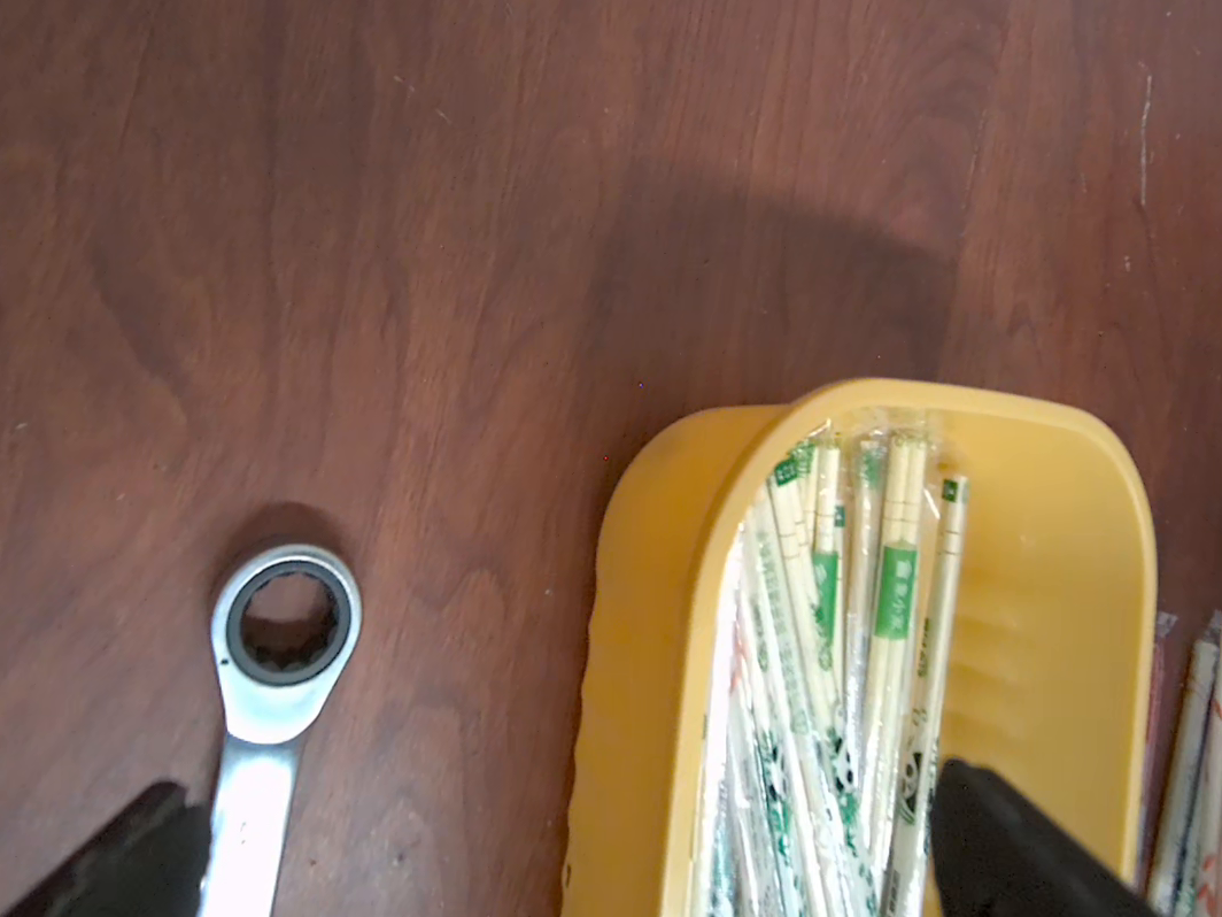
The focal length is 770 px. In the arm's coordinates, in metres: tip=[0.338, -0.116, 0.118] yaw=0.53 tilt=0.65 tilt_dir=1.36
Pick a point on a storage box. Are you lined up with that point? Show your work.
Storage box: at (1092, 556)
Spot straight below the gripper: (386, 569)
Offset right in the picture ≈ 0.207 m
Offset up in the picture ≈ -0.011 m
Picture right, in the arm's axes = (cos(yaw), sin(yaw)) = (cos(0.53), sin(0.53)) = (0.863, 0.506)
Picture up, in the arm's axes = (-sin(yaw), cos(yaw)) = (-0.506, 0.863)
Move = offset right × picture right + offset up × picture up = 0.207 × (0.863, 0.506) + (-0.011) × (-0.506, 0.863) = (0.184, 0.095) m
Target = tip + move = (0.338, -0.116) + (0.184, 0.095) = (0.522, -0.021) m
Distance to move = √(0.184² + 0.095²) = 0.207 m
Lined up (within 0.02 m)? 0.207 ≥ 0.02, so no
